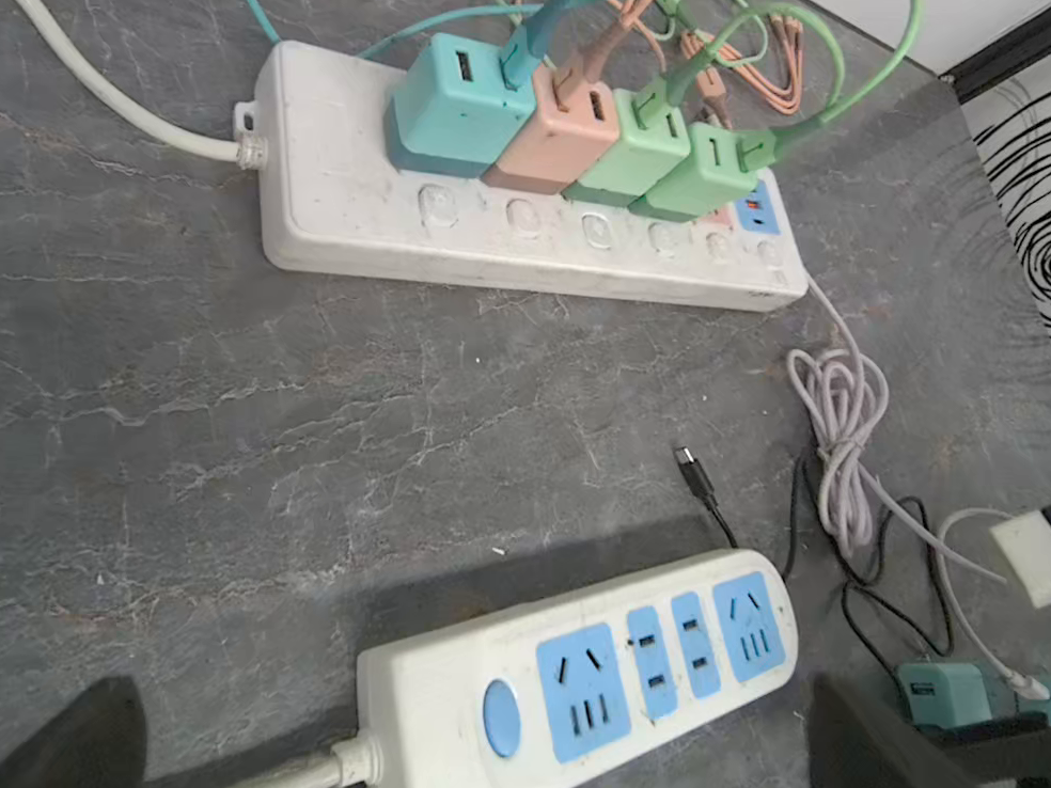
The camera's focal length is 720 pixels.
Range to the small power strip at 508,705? Close to 8.9 inches.
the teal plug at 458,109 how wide Maybe 1.7 inches.
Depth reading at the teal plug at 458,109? I'd estimate 9.7 inches.
